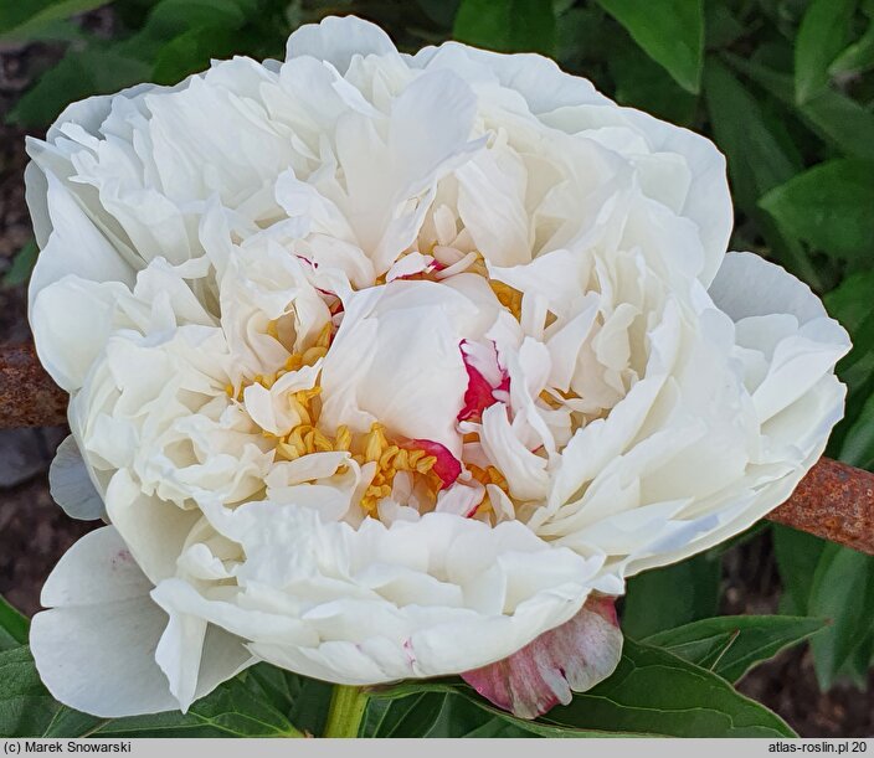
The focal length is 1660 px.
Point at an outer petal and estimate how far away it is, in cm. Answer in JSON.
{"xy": [112, 635], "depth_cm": 31.3}
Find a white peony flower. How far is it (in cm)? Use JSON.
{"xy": [394, 371], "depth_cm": 31.4}
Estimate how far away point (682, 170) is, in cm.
32.2
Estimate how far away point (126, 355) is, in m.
0.304
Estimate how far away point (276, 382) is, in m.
0.315
